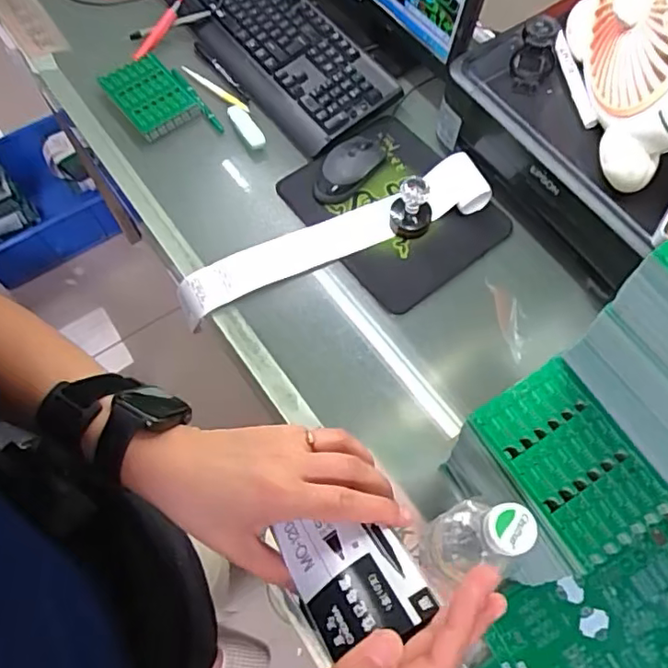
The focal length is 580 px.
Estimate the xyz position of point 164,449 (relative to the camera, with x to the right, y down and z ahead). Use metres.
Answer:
(-0.102, 0.070, 0.351)

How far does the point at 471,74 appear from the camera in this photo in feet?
2.224

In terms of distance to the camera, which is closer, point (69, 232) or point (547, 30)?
point (547, 30)

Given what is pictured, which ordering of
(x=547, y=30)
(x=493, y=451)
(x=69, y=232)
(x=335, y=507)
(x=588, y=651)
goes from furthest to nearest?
1. (x=69, y=232)
2. (x=547, y=30)
3. (x=588, y=651)
4. (x=493, y=451)
5. (x=335, y=507)

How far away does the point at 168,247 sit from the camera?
73.1cm

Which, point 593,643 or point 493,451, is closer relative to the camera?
point 493,451

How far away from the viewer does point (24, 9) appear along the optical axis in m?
0.914

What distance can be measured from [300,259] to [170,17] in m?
0.460

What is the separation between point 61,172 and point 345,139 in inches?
46.35

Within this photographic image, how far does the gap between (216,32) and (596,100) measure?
56.5cm

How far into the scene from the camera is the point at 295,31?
83.5 cm

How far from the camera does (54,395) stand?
0.365 metres

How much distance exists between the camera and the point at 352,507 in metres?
0.341

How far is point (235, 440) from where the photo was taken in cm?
37.0

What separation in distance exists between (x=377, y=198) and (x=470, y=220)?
12.3 cm

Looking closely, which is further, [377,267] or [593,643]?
[377,267]

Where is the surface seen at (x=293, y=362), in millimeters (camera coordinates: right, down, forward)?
(-47, 33, 690)

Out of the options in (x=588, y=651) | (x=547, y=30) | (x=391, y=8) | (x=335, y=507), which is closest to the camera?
(x=335, y=507)

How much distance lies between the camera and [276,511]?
0.335 meters

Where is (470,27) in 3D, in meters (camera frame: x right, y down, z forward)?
(0.166, -0.373, 0.700)

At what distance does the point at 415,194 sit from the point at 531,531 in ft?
1.422

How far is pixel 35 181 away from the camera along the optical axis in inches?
64.04

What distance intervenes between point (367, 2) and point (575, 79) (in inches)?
13.05
